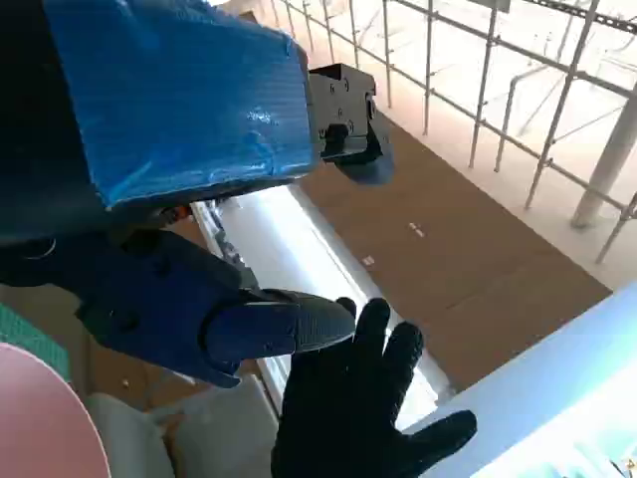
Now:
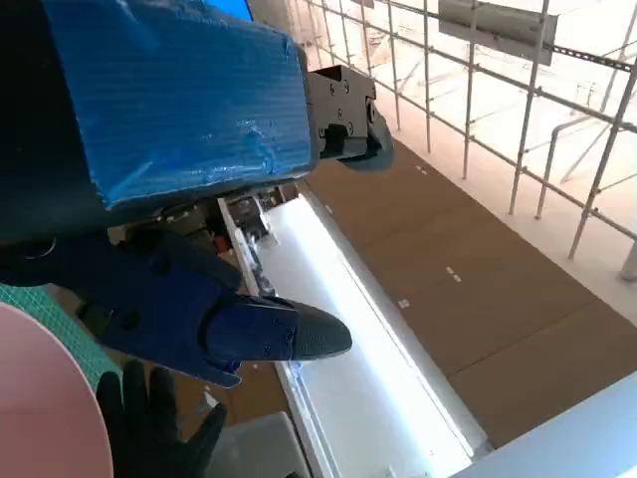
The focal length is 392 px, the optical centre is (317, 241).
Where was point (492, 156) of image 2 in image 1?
[452, 110]
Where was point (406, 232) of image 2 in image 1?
[369, 189]
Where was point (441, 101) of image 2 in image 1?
[401, 52]
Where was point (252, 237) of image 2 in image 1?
[212, 202]
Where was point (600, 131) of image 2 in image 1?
[556, 81]
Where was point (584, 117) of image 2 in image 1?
[541, 66]
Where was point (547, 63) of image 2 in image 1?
[506, 10]
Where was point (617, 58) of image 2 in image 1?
[573, 3]
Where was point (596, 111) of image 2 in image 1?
[552, 59]
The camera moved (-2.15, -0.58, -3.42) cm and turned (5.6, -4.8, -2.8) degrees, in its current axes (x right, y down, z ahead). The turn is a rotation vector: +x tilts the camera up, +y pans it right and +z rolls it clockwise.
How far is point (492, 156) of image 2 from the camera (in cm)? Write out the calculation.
Match in image 1: (452, 110)
Lens distortion: small
With the camera's turn undone = (452, 110) rotated by (-5.6, 4.8, 2.8) degrees = (491, 155)
Shift in x = 491 - 492 = -1 px, too small to triangulate
Depth by eye ≈ 309.4 cm
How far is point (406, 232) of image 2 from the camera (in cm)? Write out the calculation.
Match in image 1: (369, 189)
Lens distortion: small
With the camera's turn undone = (369, 189) rotated by (-5.6, 4.8, 2.8) degrees = (404, 231)
Shift in x = 404 - 406 = -2 px, too small to triangulate
Depth by eye ≈ 264.5 cm
